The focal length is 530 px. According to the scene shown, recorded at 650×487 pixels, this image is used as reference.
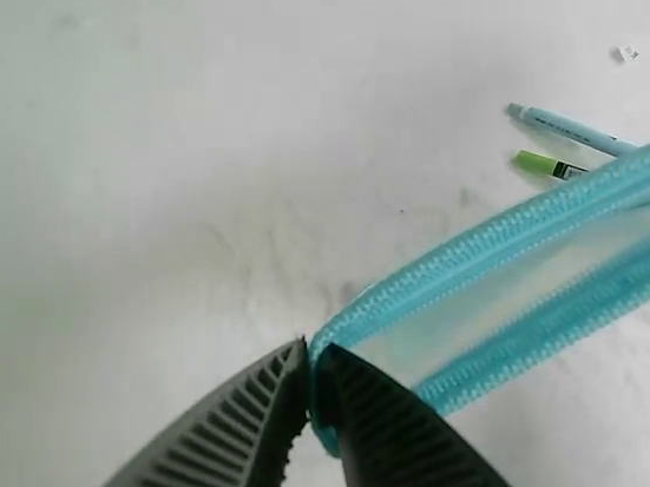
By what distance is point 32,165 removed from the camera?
35.4cm

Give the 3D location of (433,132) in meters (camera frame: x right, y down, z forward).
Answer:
(0.068, -0.070, 0.334)

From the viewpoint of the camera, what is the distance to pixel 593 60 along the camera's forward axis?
34.1 centimetres

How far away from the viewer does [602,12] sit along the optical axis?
351 mm

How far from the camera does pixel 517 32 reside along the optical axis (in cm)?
35.4

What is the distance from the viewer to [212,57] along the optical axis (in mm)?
365

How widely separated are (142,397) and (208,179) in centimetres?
13.6

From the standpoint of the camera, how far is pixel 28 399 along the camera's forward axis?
1.026 ft

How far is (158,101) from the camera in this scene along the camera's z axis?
35.9 cm

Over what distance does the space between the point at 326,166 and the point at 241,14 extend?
13.1cm

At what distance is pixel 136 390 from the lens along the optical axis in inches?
12.11

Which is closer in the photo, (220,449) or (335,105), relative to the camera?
(220,449)

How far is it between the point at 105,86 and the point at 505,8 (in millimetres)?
275

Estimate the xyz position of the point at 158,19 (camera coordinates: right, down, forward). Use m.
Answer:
(-0.116, -0.156, 0.377)

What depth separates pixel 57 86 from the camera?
0.37 meters

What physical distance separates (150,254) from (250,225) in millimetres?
64

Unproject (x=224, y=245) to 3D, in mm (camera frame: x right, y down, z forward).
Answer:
(-61, 1, 326)

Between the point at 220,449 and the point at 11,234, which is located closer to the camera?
the point at 220,449

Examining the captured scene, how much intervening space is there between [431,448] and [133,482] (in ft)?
0.17

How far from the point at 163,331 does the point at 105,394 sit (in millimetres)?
47

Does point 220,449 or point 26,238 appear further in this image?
point 26,238
